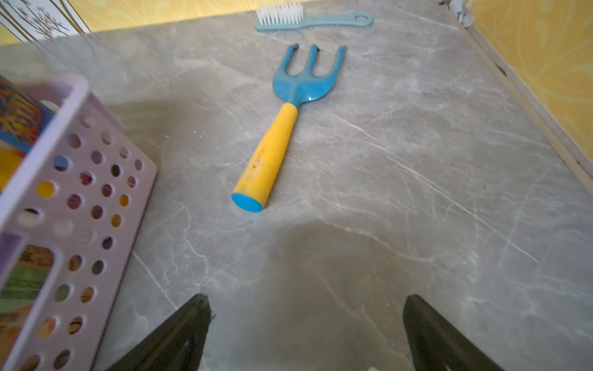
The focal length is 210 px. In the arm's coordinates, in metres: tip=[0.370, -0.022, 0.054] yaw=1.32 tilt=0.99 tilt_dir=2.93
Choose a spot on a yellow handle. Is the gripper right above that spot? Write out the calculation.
Yellow handle: at (256, 182)
Going straight down, the gripper lands at: (307, 309)
Offset right in the image: about -0.038 m
Offset up in the image: about 0.078 m
Image right, in the arm's axes = (cos(yaw), sin(yaw)) = (cos(1.32), sin(1.32)) = (0.248, 0.969)
Image up, in the arm's axes = (-sin(yaw), cos(yaw)) = (-0.969, 0.248)
Move = offset right * image right + offset up * image up = -0.038 * (0.248, 0.969) + 0.078 * (-0.969, 0.248) = (-0.085, -0.017) m
Goal = tip + move = (0.370, -0.022) + (-0.085, -0.017) = (0.285, -0.039) m
Length of the move = sqrt((-0.085)^2 + (-0.017)^2) = 0.087 m
Lined up (within 0.02 m)? 0.087 >= 0.02, so no
